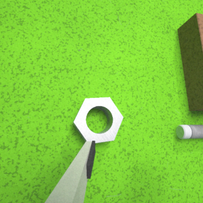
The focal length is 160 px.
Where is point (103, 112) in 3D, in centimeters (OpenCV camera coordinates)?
(0.3, 1.1, 16.4)

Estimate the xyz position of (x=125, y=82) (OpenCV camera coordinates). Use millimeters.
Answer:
(27, -21, 175)

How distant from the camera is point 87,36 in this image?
174 millimetres

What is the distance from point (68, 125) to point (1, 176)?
0.064m

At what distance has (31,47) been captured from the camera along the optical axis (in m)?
0.158

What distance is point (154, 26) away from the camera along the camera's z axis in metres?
0.197

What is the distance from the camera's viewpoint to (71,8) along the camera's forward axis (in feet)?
0.574

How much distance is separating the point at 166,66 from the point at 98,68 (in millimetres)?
87

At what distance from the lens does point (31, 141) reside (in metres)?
0.145

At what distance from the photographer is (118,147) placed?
0.161 meters

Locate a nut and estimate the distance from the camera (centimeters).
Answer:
(110, 115), 14.9 centimeters

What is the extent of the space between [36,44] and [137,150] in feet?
0.484

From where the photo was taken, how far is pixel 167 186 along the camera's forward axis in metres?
0.166

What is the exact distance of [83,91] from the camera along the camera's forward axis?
0.163 metres
